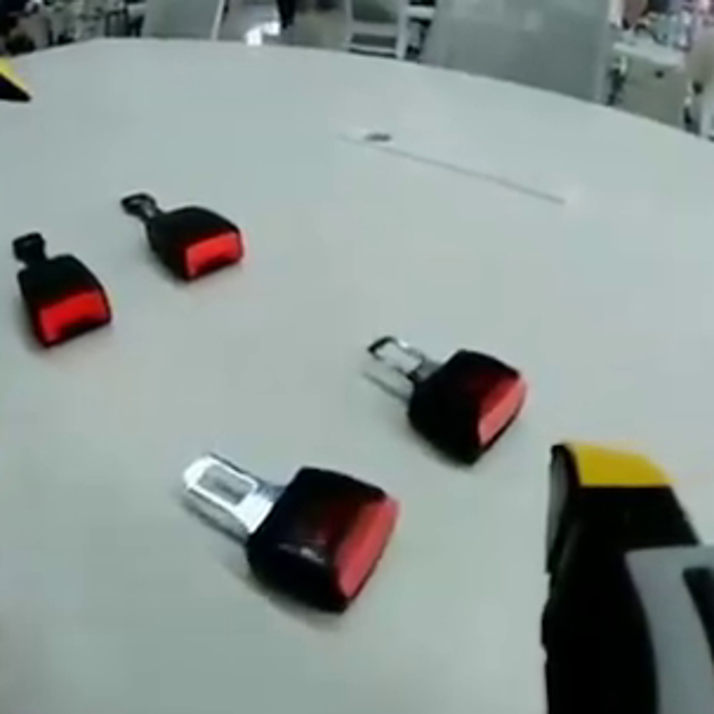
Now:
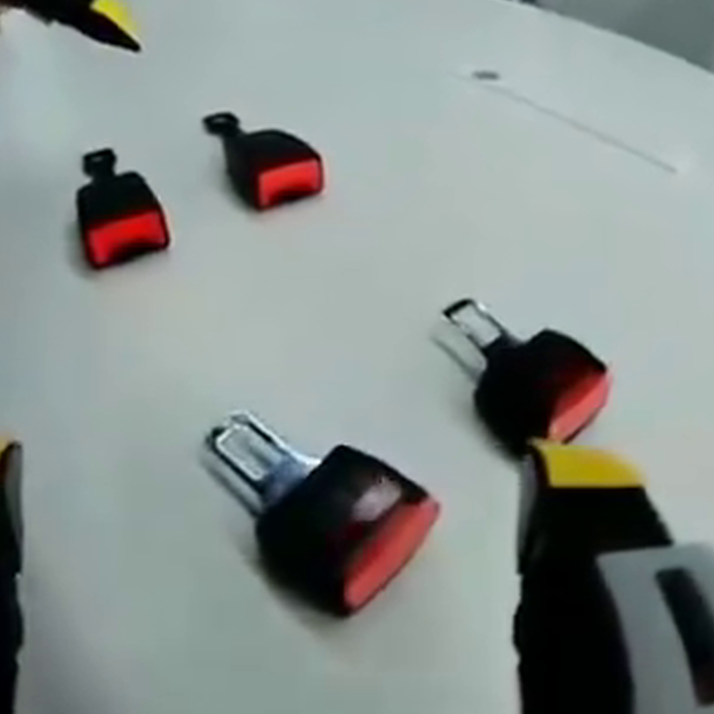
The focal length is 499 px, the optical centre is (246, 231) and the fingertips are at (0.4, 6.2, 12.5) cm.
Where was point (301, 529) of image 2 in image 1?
[287, 542]
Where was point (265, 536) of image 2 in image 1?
[254, 554]
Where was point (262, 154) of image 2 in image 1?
[185, 230]
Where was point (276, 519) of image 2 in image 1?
[262, 538]
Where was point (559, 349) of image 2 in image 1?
[475, 365]
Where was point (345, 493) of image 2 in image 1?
[320, 504]
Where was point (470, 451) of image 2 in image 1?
[412, 457]
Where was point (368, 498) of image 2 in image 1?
[341, 506]
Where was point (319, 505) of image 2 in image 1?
[299, 518]
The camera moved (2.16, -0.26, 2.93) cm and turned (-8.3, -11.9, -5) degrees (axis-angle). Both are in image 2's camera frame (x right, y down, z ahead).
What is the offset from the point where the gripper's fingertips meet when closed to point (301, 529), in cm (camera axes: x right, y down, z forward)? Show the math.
Match in image 1: (287, 542)
Lens distortion: too large to triangulate
Depth by eye ~ 13.4 cm
Right of the camera ~ 1.7 cm
Down from the camera ~ 9.2 cm
From the fingertips = (right, down, depth) - fingertips = (1.7, 9.2, 13.4) - (0.4, 6.2, 12.5) = (1.3, 3.0, 0.9) cm
If I closed now, would that point be between the fingertips? no
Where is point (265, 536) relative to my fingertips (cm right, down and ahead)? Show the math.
Match in image 1: (254, 554)
Lens distortion: too large to triangulate
Depth by eye ~ 14.0 cm
Right of the camera ~ 0.6 cm
Down from the camera ~ 9.9 cm
From the fingertips = (right, down, depth) - fingertips = (0.6, 9.9, 14.0) - (0.4, 6.2, 12.5) = (0.2, 3.7, 1.5) cm
If I closed now, would that point be between the fingertips? no
